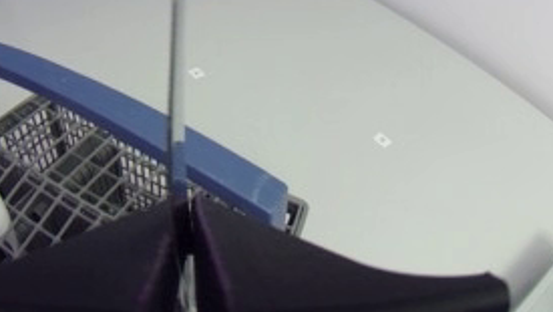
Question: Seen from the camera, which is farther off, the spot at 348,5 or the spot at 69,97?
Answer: the spot at 348,5

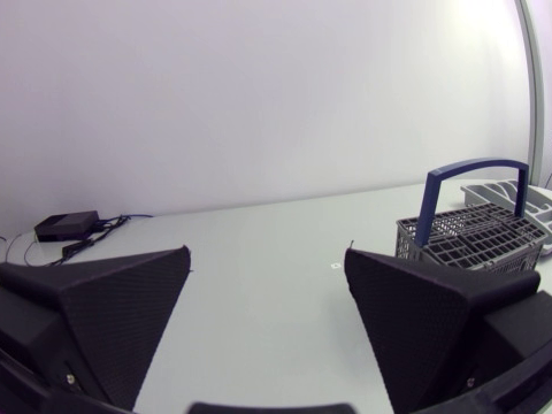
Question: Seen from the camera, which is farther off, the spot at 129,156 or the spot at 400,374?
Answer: the spot at 129,156

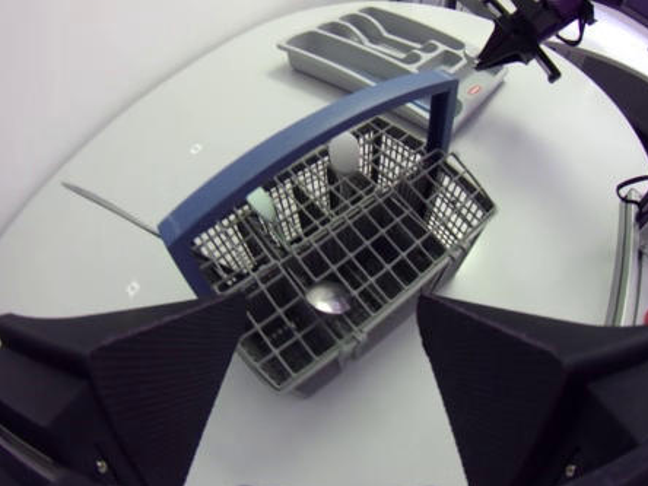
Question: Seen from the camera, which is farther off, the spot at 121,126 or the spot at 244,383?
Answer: the spot at 121,126

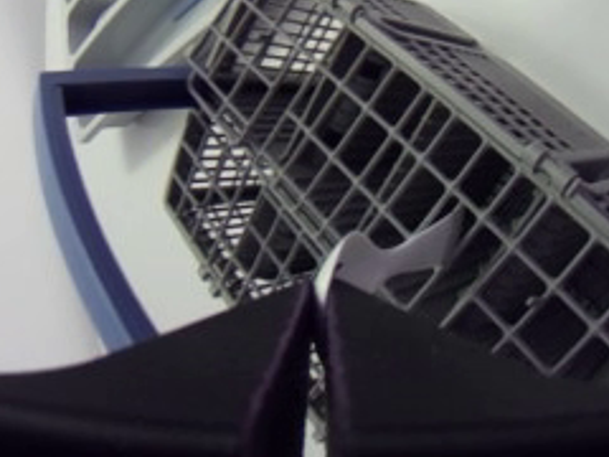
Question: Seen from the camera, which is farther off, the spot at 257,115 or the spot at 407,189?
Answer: the spot at 257,115

